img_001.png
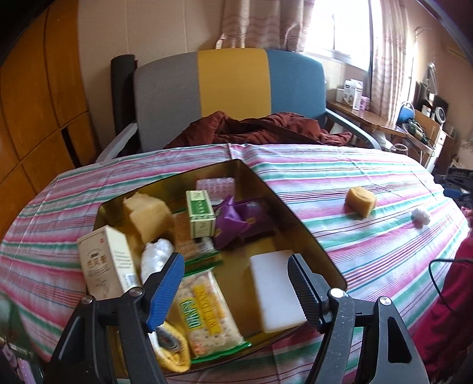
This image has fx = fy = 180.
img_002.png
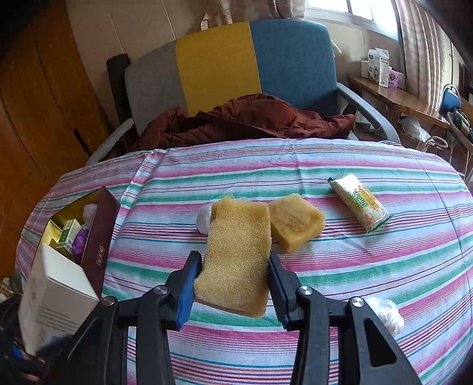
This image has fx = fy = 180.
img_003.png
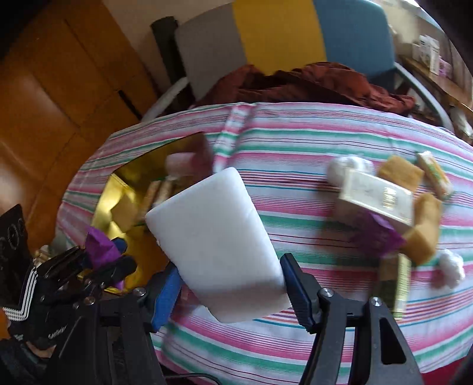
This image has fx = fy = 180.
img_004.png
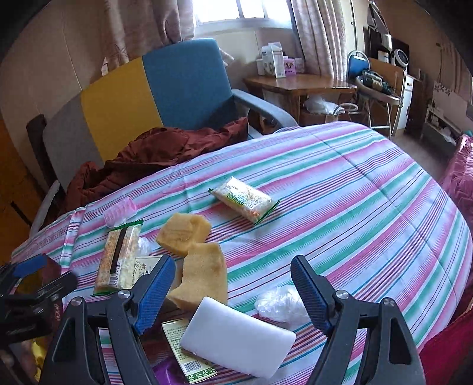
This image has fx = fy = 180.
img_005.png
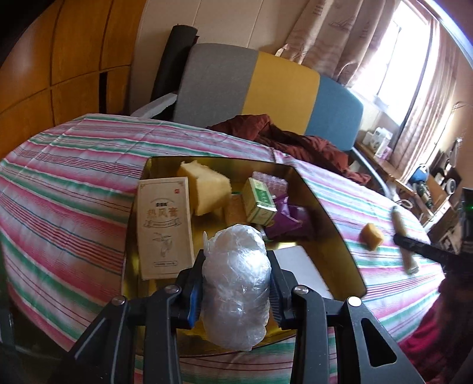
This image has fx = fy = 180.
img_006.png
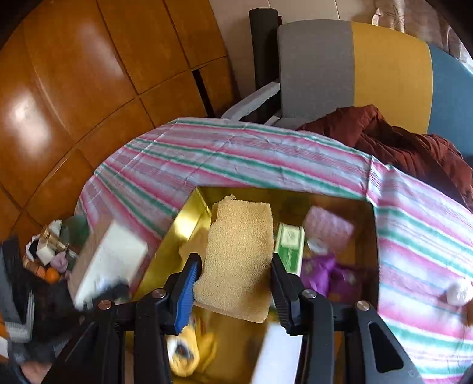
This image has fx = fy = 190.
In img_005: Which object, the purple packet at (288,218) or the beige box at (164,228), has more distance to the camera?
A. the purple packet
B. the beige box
A
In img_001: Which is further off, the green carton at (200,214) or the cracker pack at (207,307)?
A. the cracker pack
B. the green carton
B
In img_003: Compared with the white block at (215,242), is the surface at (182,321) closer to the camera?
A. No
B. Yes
A
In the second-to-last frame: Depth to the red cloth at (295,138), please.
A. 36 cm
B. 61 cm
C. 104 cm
B
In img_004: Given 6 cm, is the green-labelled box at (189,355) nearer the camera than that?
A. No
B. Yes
A
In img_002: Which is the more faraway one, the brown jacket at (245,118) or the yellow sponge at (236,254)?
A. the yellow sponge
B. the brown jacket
B
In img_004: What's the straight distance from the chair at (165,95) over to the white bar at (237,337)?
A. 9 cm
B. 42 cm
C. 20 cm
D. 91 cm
D
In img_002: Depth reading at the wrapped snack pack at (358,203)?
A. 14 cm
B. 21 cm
B
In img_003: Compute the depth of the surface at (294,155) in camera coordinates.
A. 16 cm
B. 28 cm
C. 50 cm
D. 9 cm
B
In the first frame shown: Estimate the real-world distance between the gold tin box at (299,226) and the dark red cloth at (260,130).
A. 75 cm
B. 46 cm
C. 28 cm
B
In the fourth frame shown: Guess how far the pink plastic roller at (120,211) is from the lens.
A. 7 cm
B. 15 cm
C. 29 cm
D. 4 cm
C
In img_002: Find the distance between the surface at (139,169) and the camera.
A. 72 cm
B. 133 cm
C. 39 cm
C
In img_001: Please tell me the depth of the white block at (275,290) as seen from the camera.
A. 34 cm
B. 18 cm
B
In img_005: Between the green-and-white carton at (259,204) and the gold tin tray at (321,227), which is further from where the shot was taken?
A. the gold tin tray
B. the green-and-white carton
A
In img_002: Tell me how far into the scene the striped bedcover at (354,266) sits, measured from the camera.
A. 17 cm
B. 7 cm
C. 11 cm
A
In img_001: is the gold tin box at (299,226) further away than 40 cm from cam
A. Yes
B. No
B
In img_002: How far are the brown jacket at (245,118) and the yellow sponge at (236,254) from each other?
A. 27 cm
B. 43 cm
B
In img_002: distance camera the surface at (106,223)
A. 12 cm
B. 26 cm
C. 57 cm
B
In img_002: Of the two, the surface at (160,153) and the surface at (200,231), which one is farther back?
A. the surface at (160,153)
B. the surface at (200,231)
A
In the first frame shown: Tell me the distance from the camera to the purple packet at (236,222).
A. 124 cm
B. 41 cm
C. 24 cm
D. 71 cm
C
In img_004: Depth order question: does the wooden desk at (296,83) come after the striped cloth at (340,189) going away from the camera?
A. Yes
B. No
A
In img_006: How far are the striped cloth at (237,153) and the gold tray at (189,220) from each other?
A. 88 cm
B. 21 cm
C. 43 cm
B
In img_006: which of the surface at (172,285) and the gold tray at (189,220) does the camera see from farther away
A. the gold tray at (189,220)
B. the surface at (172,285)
A
